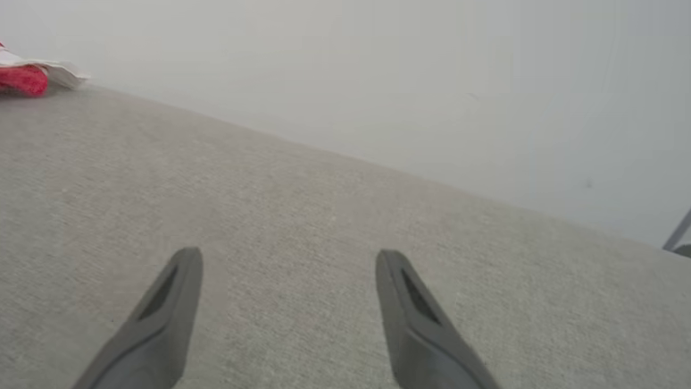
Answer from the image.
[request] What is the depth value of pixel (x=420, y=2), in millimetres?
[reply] 499 mm
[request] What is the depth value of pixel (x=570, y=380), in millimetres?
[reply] 200 mm
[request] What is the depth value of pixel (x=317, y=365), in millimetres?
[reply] 180 mm
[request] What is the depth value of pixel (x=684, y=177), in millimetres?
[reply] 500 mm
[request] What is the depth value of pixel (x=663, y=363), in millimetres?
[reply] 221 mm
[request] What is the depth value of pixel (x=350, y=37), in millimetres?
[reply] 537 mm
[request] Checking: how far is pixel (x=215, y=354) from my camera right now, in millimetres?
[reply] 175 mm
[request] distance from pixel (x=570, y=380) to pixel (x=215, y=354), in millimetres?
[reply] 155 mm
